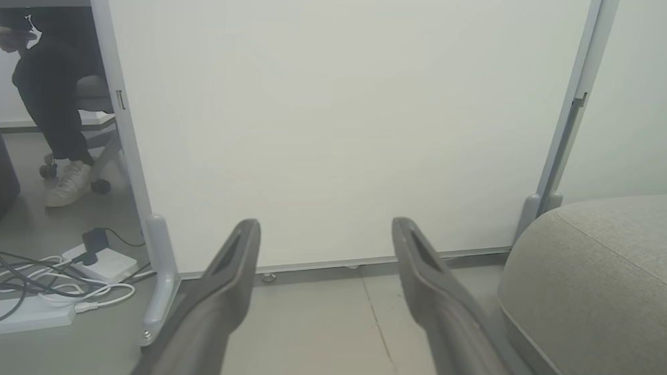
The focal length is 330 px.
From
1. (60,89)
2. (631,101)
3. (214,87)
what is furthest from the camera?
(60,89)

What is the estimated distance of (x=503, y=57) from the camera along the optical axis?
0.71 m

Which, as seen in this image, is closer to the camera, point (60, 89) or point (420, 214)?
point (420, 214)

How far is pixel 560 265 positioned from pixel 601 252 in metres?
0.06

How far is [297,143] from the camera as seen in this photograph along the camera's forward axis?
0.70m

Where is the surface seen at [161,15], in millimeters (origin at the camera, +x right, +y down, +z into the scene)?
(-296, -296, 567)

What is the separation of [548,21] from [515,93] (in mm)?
155

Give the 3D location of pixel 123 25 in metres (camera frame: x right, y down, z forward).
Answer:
(-0.361, -0.279, 0.563)

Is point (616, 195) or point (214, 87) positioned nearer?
point (214, 87)

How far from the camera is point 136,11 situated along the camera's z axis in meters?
0.56

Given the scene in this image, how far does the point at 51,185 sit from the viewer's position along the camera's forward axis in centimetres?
129.3

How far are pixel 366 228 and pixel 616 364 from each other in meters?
0.53

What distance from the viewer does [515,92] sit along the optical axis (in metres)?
0.75

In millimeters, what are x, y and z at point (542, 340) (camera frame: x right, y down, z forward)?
(358, 262, 540)

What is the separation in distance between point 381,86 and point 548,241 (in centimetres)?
42.5

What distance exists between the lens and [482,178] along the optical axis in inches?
32.54

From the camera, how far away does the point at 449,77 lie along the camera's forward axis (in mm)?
706

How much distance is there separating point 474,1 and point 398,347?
0.73 metres

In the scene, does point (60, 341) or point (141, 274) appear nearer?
point (60, 341)

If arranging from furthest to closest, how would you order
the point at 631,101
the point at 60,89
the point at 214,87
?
the point at 60,89 > the point at 631,101 > the point at 214,87

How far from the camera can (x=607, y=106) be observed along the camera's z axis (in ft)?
2.65

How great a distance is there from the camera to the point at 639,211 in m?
0.52

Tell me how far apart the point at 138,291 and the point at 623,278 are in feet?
3.31
